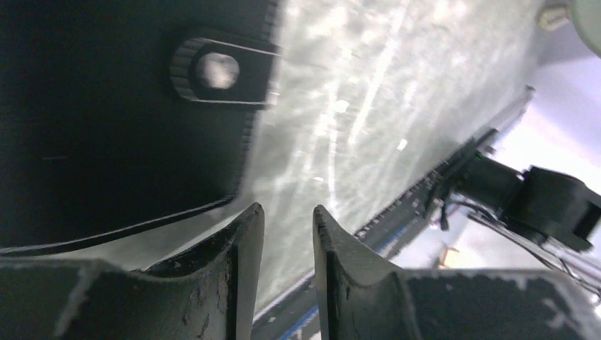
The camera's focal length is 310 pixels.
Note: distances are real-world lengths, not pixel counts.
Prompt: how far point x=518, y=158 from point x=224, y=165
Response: 73.3 centimetres

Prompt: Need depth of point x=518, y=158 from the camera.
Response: 64.8 centimetres

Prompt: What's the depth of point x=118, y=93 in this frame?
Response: 7.1 centimetres

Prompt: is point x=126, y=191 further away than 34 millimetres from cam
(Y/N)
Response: Y

